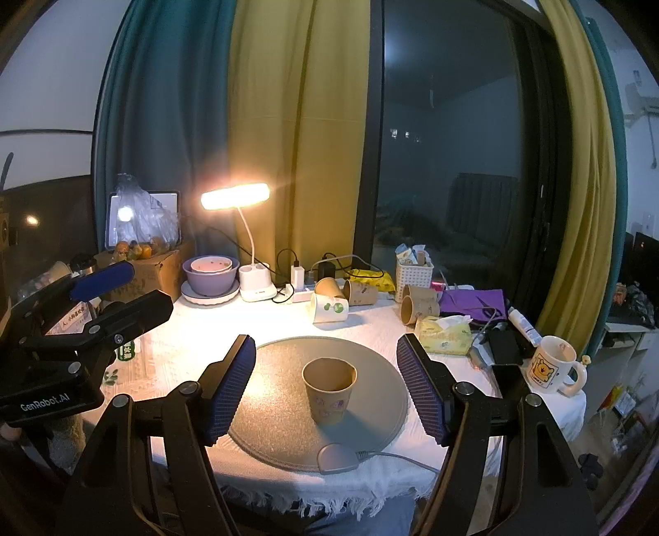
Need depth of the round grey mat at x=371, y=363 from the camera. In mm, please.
I'd estimate 466 millimeters.

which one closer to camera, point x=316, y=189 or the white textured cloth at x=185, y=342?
It looks like the white textured cloth at x=185, y=342 is nearer.

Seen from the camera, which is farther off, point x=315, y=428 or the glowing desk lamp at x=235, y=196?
Farther: the glowing desk lamp at x=235, y=196

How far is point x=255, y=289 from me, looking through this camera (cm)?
Its depth is about 72 centimeters.

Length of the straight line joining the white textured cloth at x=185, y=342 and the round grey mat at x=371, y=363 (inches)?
My estimate is 15 inches.

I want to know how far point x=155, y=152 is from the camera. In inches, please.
Approximately 23 inches.

